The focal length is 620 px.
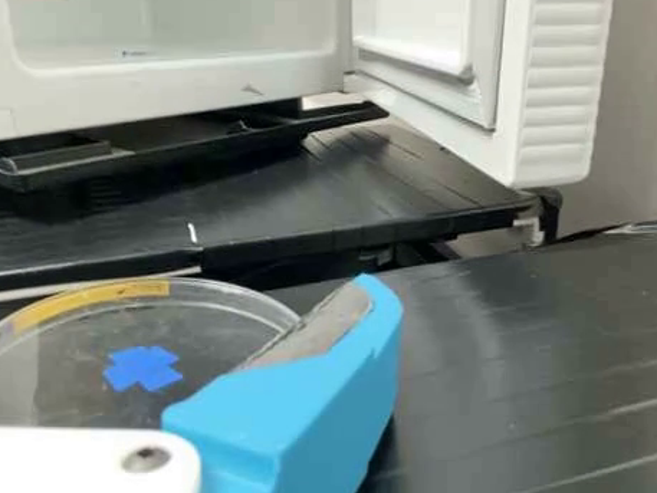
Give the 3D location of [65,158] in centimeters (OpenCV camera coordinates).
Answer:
(-15.5, -5.2, 37.7)

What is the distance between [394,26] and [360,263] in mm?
177

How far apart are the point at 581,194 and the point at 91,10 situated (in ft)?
1.706

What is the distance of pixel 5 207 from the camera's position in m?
0.371

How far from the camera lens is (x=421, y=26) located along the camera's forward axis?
365 millimetres

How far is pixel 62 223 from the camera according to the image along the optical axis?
0.342 metres

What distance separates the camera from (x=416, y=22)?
0.373 metres

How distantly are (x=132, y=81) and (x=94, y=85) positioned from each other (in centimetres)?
2.6

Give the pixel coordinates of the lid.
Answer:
(58, 368)

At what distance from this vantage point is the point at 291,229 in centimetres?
32.2

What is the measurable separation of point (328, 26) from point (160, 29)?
0.791 ft

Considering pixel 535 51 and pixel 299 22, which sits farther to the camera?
pixel 299 22

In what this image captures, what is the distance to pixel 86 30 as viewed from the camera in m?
0.657

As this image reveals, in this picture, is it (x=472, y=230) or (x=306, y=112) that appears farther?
(x=306, y=112)

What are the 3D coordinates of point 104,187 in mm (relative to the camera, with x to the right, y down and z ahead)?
(-140, -37, 399)

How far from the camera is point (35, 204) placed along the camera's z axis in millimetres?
372

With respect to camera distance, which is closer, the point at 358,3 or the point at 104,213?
the point at 104,213

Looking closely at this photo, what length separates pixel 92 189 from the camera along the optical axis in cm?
39.7
